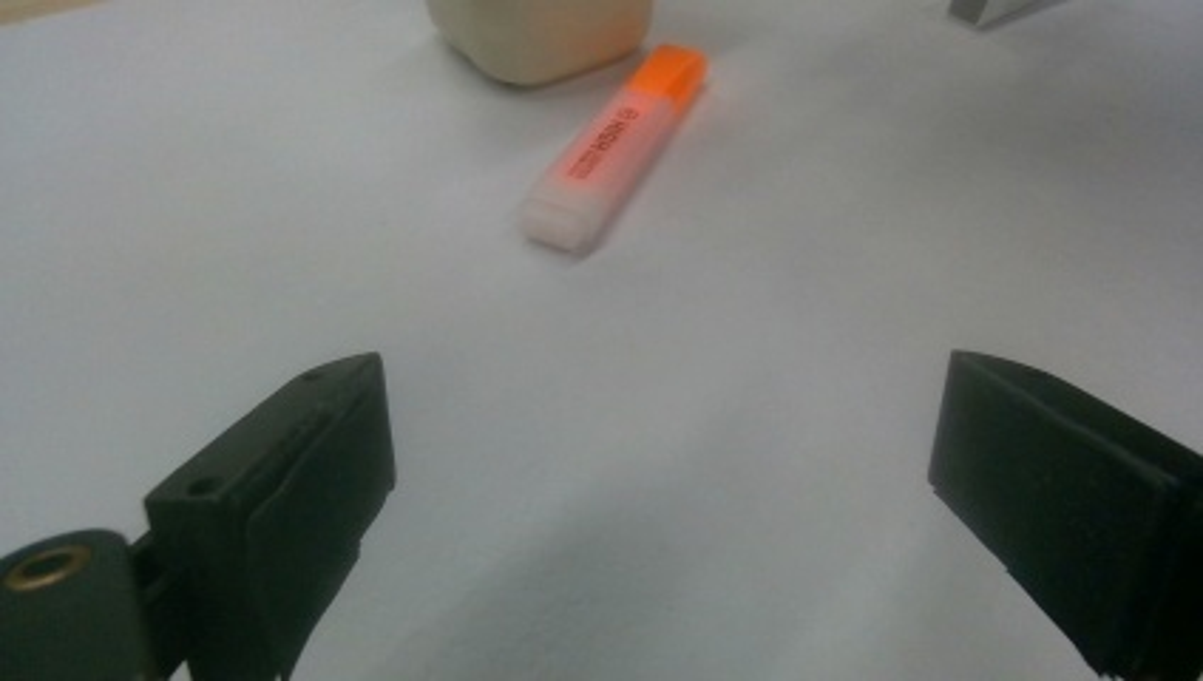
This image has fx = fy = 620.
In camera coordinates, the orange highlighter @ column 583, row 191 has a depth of 19.2 cm.
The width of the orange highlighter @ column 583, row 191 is 2.3 cm.
